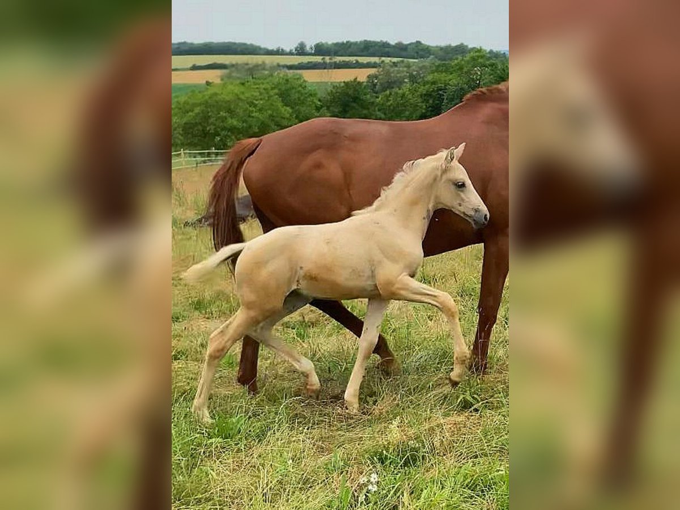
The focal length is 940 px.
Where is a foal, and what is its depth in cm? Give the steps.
Position in the image: (345, 270)
Edges: (198, 382), (476, 192)
Size in the image = √((476 − 198)² + (382 − 192)²) = 337 px
Actual size ≈ 168.0 cm
Depth = focal length × actual size / size in the image = 940 × 168.0 / 337 = 468.6 cm
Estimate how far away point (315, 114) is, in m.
5.066
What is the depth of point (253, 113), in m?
5.030
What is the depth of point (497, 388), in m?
4.970
